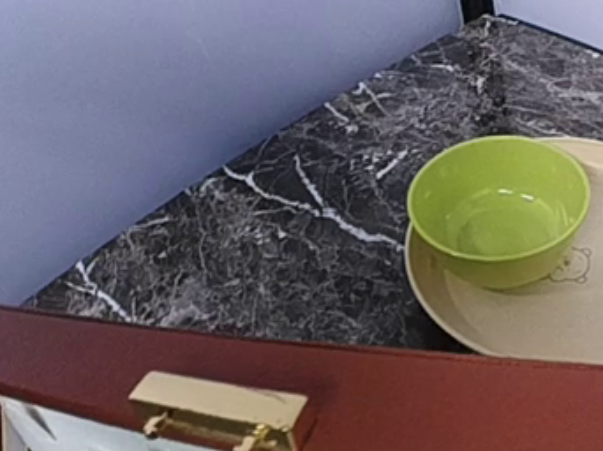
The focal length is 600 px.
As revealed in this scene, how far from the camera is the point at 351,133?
0.540 m

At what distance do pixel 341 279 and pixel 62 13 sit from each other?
0.323 m

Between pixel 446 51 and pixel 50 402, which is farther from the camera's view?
pixel 446 51

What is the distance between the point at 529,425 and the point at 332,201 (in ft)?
1.309

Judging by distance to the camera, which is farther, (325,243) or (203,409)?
(325,243)

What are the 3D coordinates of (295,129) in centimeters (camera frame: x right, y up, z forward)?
(-0.6, 9.1, 57.0)

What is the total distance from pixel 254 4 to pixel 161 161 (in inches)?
6.96

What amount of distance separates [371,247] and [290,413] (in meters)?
0.343

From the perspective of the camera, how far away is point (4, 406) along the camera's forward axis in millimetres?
171

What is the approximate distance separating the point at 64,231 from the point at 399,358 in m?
0.518

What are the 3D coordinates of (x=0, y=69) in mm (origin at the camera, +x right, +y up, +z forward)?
(-254, 136, 459)

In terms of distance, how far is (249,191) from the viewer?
1.717 ft

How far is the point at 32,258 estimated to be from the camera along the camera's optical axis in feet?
1.802

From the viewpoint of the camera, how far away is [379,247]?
1.403 feet

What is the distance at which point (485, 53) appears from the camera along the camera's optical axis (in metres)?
0.576

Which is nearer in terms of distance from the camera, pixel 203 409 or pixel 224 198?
pixel 203 409

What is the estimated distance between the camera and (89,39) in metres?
0.491

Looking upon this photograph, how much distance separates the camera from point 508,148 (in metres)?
0.387

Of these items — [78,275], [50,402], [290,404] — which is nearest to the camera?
[290,404]

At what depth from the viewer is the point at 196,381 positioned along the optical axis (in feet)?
0.333

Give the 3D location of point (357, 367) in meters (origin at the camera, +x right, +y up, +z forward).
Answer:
(0.010, -0.025, 0.102)

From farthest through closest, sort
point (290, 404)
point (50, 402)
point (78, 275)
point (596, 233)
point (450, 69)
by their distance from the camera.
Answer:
1. point (450, 69)
2. point (78, 275)
3. point (596, 233)
4. point (50, 402)
5. point (290, 404)

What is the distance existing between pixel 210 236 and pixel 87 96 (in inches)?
6.85
